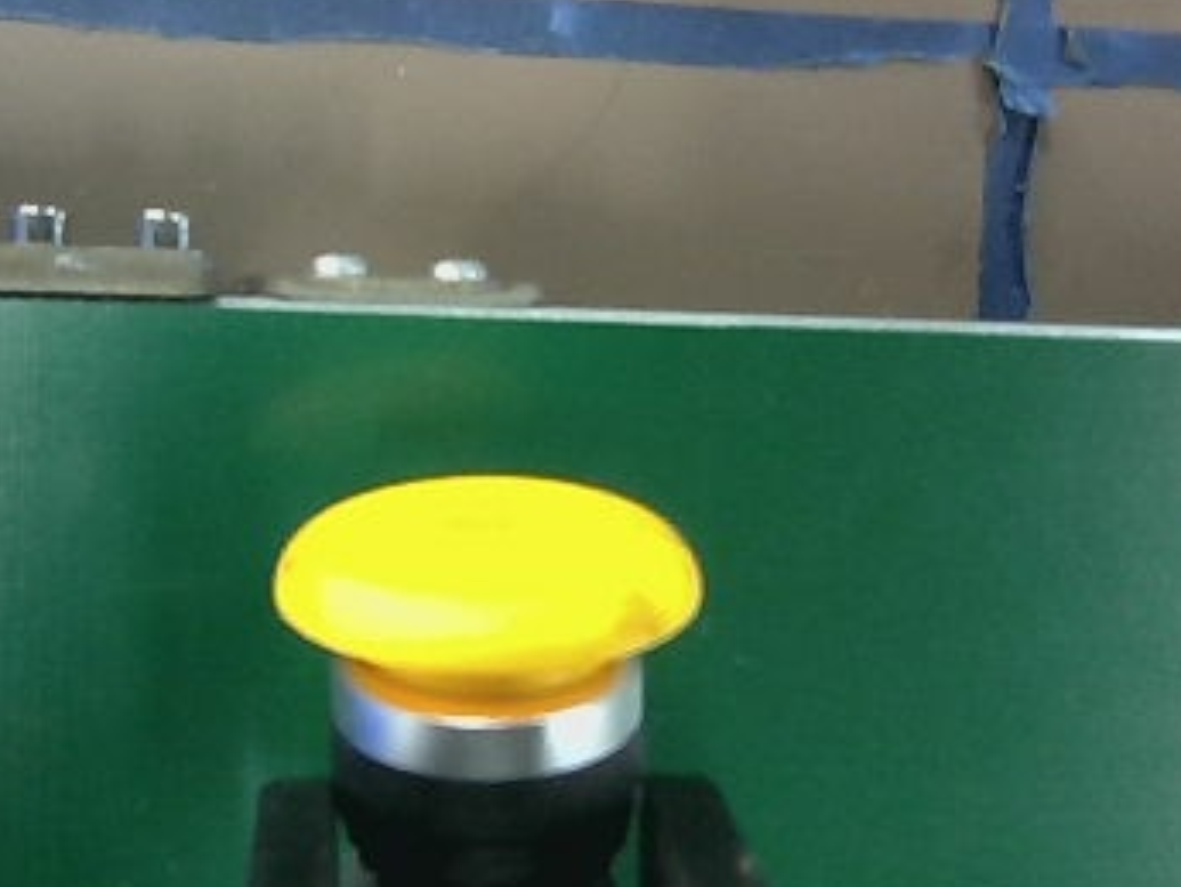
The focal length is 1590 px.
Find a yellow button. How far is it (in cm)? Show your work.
Location: (484, 587)
Opposite edges: (275, 587), (700, 587)
Span in the image = 700 - 275 = 425 px
Real span ~ 4.0 cm
Depth = focal length * real span / span in the image = 1590 * 4.0 / 425 = 15.0 cm
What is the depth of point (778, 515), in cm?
19.2
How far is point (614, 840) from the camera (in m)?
0.147
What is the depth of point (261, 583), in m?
0.183
